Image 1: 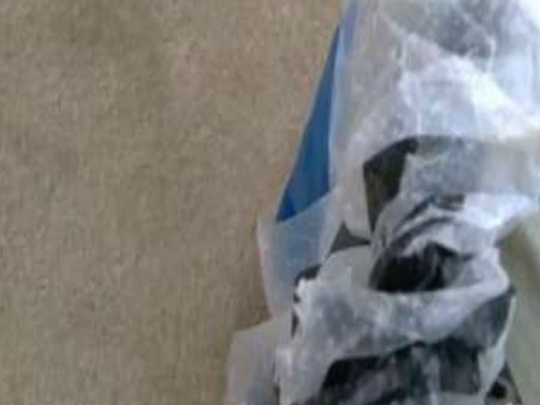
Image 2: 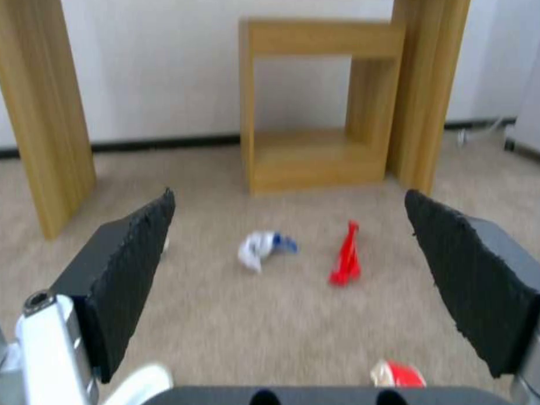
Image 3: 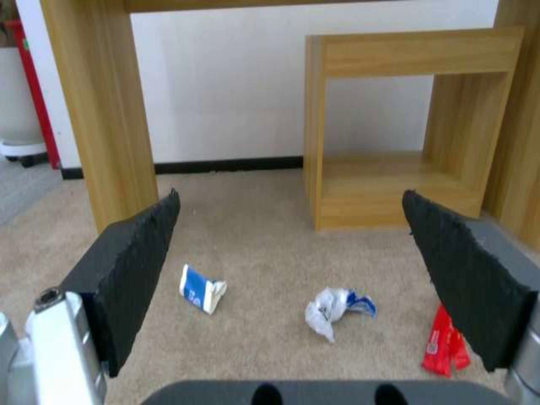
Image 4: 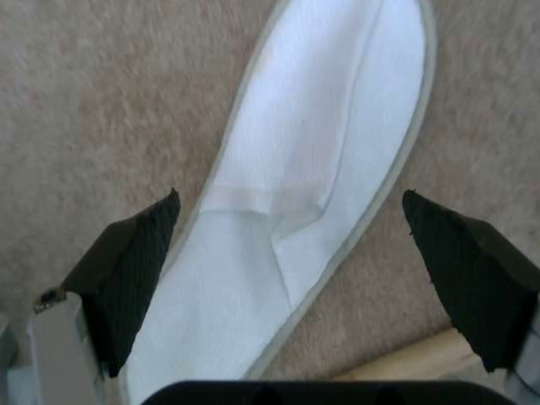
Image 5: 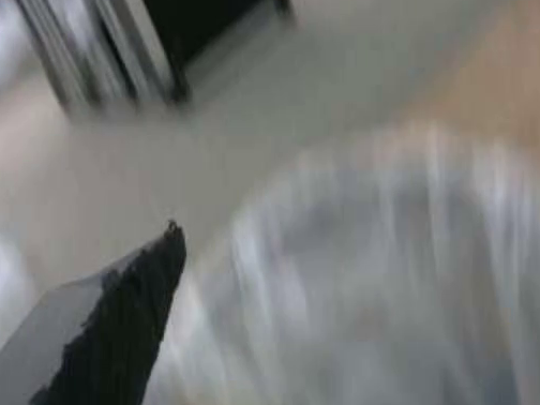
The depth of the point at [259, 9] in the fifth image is 1.811 meters.
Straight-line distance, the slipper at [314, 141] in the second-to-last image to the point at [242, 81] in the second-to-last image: 0.065 meters.
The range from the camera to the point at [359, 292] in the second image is 0.721 meters.
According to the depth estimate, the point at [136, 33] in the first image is 0.402 meters from the camera.
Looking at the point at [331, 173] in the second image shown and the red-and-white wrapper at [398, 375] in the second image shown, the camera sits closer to the red-and-white wrapper at [398, 375] in the second image shown.
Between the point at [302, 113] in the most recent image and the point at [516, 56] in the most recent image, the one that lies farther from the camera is the point at [302, 113] in the most recent image.
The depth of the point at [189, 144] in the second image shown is 1.462 meters.
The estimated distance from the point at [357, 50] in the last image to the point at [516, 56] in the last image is 0.538 meters.
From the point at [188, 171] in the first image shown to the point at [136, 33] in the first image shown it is 0.079 meters.
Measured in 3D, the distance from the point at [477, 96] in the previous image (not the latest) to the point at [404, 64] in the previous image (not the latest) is 0.057 meters.
